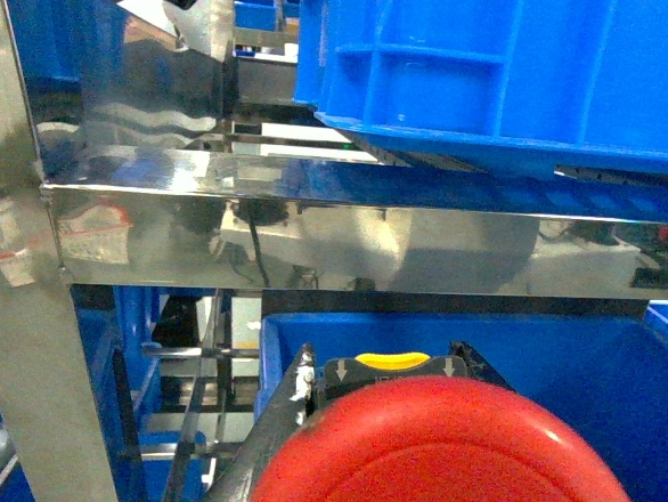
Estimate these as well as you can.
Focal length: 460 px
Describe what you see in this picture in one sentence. A round red object fills the bottom foreground near black gripper parts with a yellow piece, in front of a shiny metal frame with blue plastic bins above and below its crossbar.
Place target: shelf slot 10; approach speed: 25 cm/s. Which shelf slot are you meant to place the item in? Shelf slot 10
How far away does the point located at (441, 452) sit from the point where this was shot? 67 mm.
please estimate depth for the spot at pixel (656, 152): The depth is 152 mm.
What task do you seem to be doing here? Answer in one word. Picking
